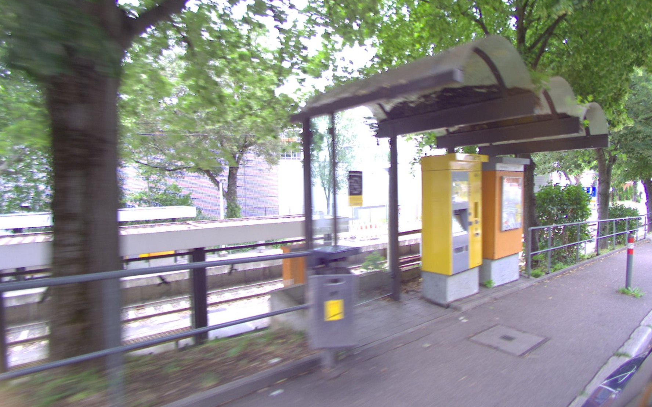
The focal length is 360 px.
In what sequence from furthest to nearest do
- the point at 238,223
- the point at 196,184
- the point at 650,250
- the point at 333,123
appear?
the point at 196,184
the point at 650,250
the point at 238,223
the point at 333,123

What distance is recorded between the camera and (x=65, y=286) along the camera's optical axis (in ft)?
45.5

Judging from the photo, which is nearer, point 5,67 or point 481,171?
point 5,67

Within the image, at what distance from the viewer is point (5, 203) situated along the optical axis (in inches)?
1003

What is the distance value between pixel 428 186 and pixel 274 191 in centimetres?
3279

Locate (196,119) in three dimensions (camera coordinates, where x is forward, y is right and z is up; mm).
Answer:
(7644, -2731, 1710)

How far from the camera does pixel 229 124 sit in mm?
8193

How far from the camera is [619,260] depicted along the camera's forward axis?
30.4 feet

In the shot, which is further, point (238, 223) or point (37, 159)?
point (37, 159)

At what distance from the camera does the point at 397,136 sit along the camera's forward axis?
4.85 metres

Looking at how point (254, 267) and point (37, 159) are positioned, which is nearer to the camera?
point (254, 267)

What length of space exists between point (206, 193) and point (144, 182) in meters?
7.61

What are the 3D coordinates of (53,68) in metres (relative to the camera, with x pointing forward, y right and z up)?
(1.90, -1.44, 0.69)

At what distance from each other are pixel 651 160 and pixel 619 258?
12.8 metres

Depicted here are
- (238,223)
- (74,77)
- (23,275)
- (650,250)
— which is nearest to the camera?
(74,77)

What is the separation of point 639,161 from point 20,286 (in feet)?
92.7

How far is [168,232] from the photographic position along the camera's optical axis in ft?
25.2

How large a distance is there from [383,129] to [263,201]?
108ft

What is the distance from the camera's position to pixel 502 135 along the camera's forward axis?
5283 millimetres

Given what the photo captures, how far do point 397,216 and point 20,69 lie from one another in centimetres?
407

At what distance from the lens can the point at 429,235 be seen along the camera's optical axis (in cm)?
507

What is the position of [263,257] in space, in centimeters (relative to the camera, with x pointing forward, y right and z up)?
(984, -168, -142)

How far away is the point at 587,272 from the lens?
291 inches
